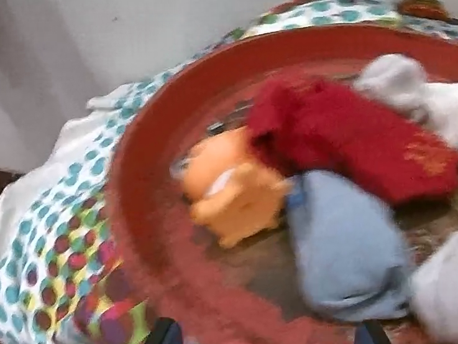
(1) I'm wondering whether the orange toy animal at 237,196 is less wide than 9 centimetres. Answer yes or no.
Solution: yes
(2) Compute the depth of the red tray at 237,300 in camera coordinates. Use centimeters. A rough figure will do.
Solution: approximately 20 centimetres
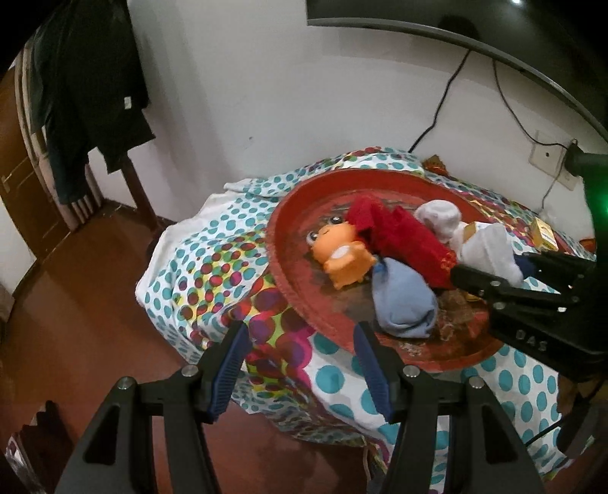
(3) Compute the depth of the orange toy animal at 345,258 in camera coordinates. Use centimeters. A rough figure will do.
Solution: approximately 21 centimetres
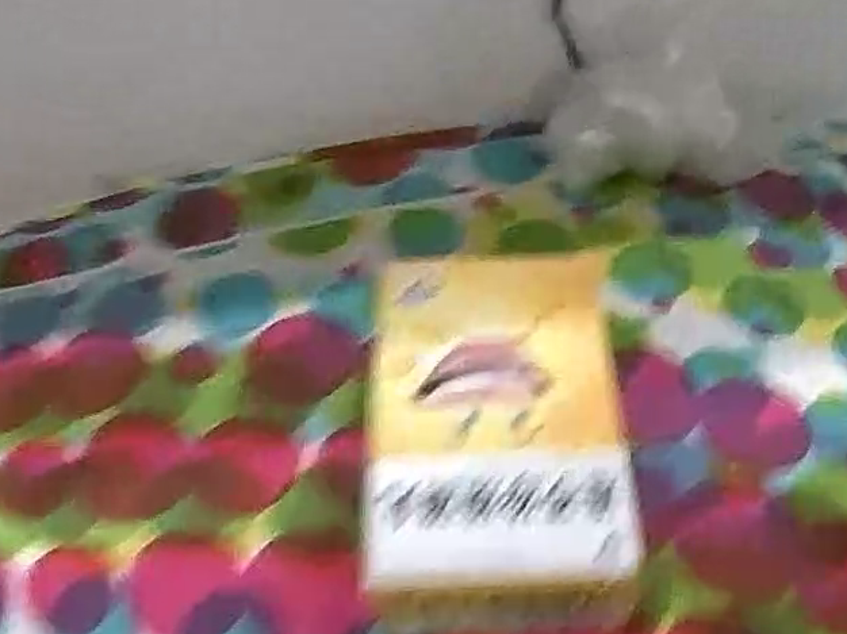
(4) Compute the depth of the yellow box at 502,515 in camera coordinates. Use centimeters. A rough figure will do.
Solution: approximately 15 centimetres
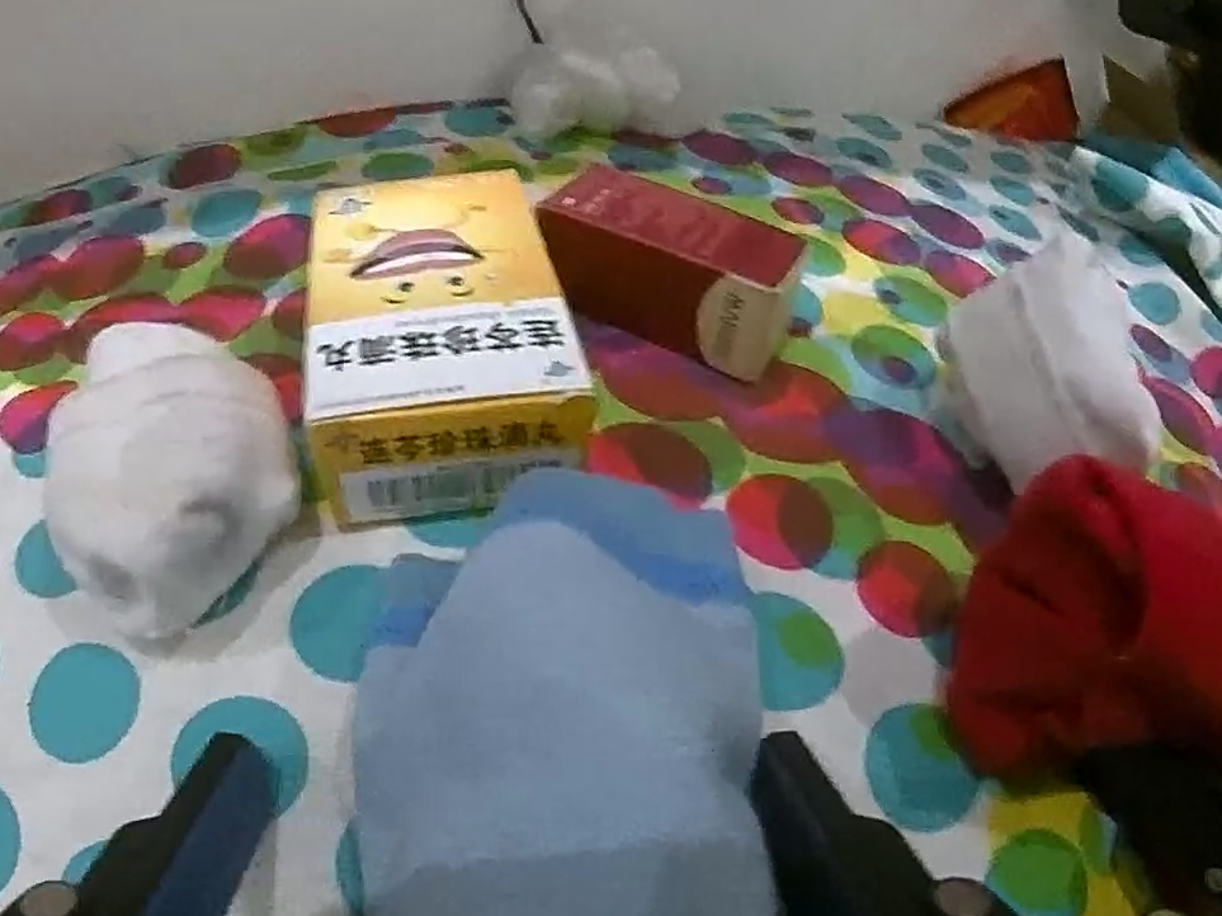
(5) Compute the depth of the yellow box at 449,377 in camera coordinates. Use centimeters. A rough figure will do.
Solution: approximately 13 centimetres
